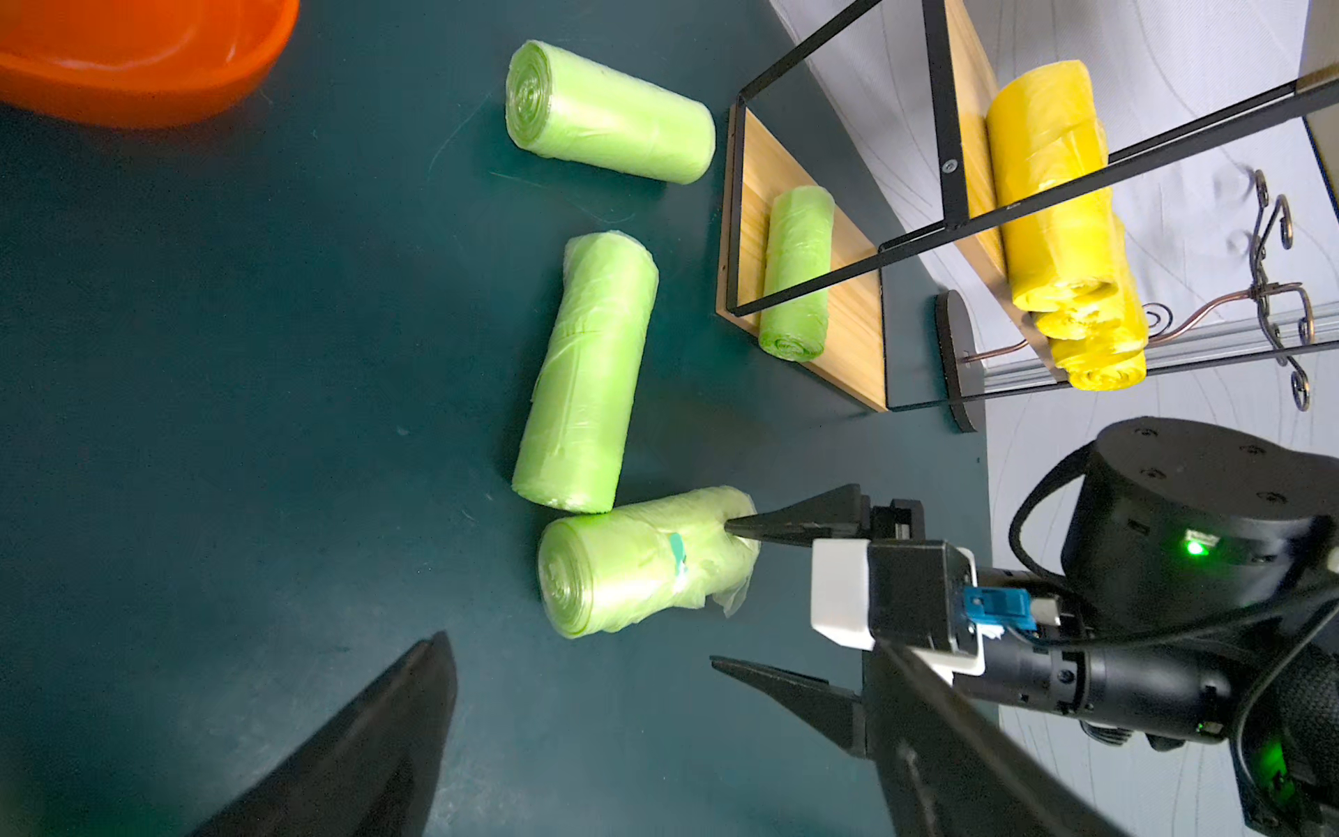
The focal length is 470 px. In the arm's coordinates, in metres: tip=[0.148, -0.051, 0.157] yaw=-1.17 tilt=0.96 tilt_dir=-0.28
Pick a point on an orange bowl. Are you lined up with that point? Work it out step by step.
Orange bowl: pixel (164, 50)
Where the gripper would land if lowered straight down: (431, 588)
Error right in the picture: about -0.110 m
Error up in the picture: about 0.178 m
Picture right, in the arm's axes = (cos(yaw), sin(yaw)) = (cos(-1.17), sin(-1.17)) = (0.390, -0.921)
Picture up, in the arm's axes = (-sin(yaw), cos(yaw)) = (0.921, 0.390)
Move = error right * picture right + error up * picture up = -0.110 * (0.390, -0.921) + 0.178 * (0.921, 0.390) = (0.121, 0.171) m
Goal = tip + move = (0.148, -0.051) + (0.121, 0.171) = (0.269, 0.120) m
Distance to move = sqrt(0.121^2 + 0.171^2) = 0.209 m
Lined up (within 0.02 m)? 0.209 >= 0.02, so no
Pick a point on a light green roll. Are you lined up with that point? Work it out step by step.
Light green roll: pixel (569, 463)
Where the gripper would land if lowered straight down: (431, 588)
Error right in the picture: about 0.045 m
Error up in the picture: about 0.052 m
Picture right, in the arm's axes = (cos(yaw), sin(yaw)) = (cos(-1.17), sin(-1.17)) = (0.390, -0.921)
Picture up, in the arm's axes = (-sin(yaw), cos(yaw)) = (0.921, 0.390)
Move = error right * picture right + error up * picture up = 0.045 * (0.390, -0.921) + 0.052 * (0.921, 0.390) = (0.065, -0.021) m
Goal = tip + move = (0.148, -0.051) + (0.065, -0.021) = (0.213, -0.072) m
Distance to move = sqrt(0.065^2 + (-0.021)^2) = 0.068 m
Lined up (within 0.02 m)? 0.068 >= 0.02, so no
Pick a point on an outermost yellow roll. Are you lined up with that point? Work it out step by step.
Outermost yellow roll: pixel (1043, 126)
Where the gripper would land if lowered straight down: (431, 588)
Error right in the picture: about 0.250 m
Error up in the picture: about 0.235 m
Picture right, in the arm's axes = (cos(yaw), sin(yaw)) = (cos(-1.17), sin(-1.17)) = (0.390, -0.921)
Picture up, in the arm's axes = (-sin(yaw), cos(yaw)) = (0.921, 0.390)
Move = error right * picture right + error up * picture up = 0.250 * (0.390, -0.921) + 0.235 * (0.921, 0.390) = (0.314, -0.139) m
Goal = tip + move = (0.148, -0.051) + (0.314, -0.139) = (0.462, -0.190) m
Distance to move = sqrt(0.314^2 + (-0.139)^2) = 0.343 m
Lined up (within 0.02 m)? 0.343 >= 0.02, so no
